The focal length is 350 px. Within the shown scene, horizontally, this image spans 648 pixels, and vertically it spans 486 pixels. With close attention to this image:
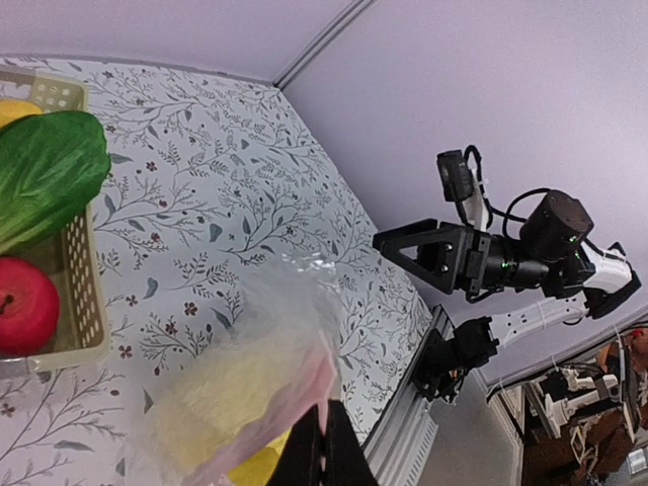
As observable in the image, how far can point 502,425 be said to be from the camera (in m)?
0.771

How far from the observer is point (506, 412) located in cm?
84.1

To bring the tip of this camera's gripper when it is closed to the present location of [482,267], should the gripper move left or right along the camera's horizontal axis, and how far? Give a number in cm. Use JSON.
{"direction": "right", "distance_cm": 15.7}

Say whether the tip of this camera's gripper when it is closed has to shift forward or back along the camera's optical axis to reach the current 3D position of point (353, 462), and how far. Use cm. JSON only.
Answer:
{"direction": "back", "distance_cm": 3.2}

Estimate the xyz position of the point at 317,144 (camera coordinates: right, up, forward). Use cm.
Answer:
(-0.8, 23.0, 82.4)

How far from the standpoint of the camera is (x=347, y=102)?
0.832 metres

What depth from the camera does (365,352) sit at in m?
0.533

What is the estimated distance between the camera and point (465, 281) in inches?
12.56

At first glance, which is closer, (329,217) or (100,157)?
(100,157)

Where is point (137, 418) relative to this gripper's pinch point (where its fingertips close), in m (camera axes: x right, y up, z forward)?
(-0.165, -0.110, 0.157)

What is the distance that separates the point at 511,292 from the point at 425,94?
1.701ft

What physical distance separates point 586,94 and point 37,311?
3.053 ft

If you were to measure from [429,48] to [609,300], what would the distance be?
0.656m

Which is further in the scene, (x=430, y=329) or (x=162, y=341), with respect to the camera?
(x=430, y=329)

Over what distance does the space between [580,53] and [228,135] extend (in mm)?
767

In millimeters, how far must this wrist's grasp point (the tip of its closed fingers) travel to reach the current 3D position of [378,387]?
466

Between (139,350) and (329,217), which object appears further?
(329,217)

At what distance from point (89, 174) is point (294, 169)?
484 mm

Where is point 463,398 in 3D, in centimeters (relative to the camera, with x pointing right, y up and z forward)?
(32.5, -36.5, 68.6)

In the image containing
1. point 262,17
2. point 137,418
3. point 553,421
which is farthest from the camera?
point 553,421

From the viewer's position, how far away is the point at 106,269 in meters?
0.305

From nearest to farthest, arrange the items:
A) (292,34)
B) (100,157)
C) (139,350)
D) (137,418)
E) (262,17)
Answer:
(100,157) → (137,418) → (139,350) → (262,17) → (292,34)

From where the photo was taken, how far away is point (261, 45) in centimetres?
70.4

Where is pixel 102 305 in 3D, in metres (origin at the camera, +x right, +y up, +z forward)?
(-0.156, -0.048, 0.211)

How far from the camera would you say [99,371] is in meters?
0.249

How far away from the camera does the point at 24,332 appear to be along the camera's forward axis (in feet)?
0.561

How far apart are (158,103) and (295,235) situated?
0.315m
